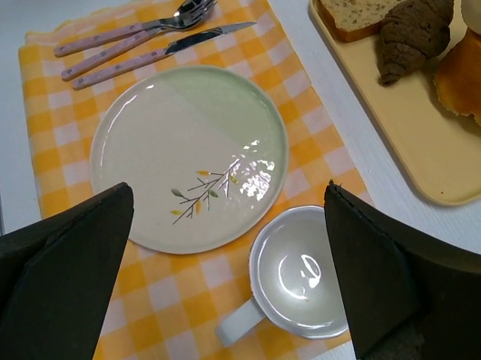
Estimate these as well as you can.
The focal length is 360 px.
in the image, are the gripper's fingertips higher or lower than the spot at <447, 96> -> In the image, the gripper's fingertips appear lower than the spot at <447, 96>.
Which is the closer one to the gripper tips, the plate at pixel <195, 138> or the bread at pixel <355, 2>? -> Between the plate at pixel <195, 138> and the bread at pixel <355, 2>, my fingertips are closest to the plate.
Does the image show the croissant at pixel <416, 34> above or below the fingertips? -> In the image, the croissant at pixel <416, 34> is above the fingertips.
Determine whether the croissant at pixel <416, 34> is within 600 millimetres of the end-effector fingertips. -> yes
